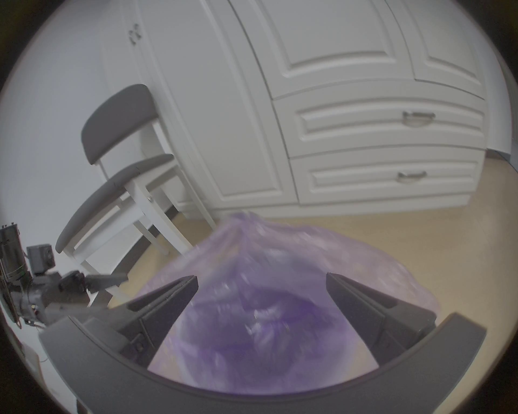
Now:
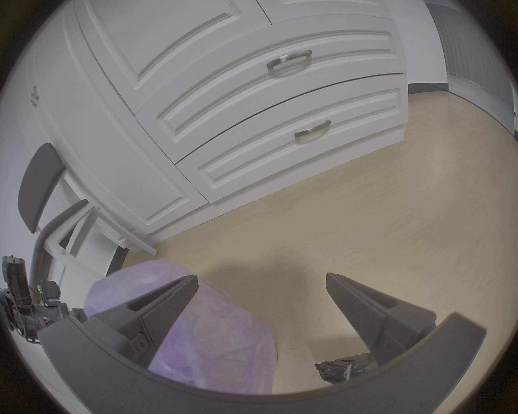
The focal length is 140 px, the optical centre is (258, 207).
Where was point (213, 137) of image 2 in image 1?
[337, 150]
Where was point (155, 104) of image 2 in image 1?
[299, 99]
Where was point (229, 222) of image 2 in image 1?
[309, 226]
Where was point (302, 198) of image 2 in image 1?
[382, 228]
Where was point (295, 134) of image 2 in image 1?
[399, 174]
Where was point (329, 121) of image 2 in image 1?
[425, 172]
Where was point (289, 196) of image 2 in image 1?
[370, 223]
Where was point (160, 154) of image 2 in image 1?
[279, 144]
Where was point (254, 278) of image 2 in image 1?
hidden
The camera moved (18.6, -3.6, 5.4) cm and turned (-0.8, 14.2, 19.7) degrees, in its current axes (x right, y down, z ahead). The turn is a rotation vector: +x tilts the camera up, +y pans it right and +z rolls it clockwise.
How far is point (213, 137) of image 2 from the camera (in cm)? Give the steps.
In image 1: (337, 150)
Lens distortion: too large to triangulate
Depth by eye ≈ 33.3 cm
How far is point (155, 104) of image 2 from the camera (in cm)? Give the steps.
In image 1: (299, 99)
Lens distortion: too large to triangulate
Depth by eye ≈ 24.7 cm
